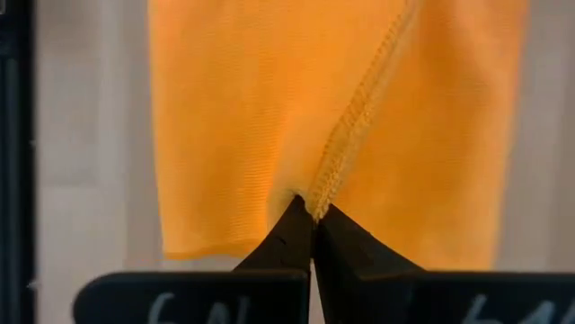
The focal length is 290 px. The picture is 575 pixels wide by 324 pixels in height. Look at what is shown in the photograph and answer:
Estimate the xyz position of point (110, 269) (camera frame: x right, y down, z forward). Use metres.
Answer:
(-0.122, 0.073, 0.199)

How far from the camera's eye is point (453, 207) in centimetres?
16.1

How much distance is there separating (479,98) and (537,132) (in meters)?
0.042

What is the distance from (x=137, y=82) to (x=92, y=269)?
5.24 inches

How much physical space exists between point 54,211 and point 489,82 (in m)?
0.287

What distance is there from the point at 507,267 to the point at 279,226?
165 millimetres

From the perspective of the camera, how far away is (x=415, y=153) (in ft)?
0.515

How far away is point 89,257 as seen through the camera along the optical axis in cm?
20.1

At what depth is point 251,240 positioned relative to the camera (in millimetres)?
152

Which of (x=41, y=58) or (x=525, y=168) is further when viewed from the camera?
(x=41, y=58)

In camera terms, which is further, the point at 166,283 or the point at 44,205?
the point at 44,205

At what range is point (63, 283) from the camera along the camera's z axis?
0.205 meters

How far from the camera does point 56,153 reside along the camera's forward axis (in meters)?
0.198

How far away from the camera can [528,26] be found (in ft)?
0.522

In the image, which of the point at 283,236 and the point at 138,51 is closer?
the point at 283,236

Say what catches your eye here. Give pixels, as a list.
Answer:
- stitched hem [325,194]

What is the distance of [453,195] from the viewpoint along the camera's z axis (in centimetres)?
16.0

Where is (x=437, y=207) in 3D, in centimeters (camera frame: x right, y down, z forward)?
(8.4, 2.4, 16.0)
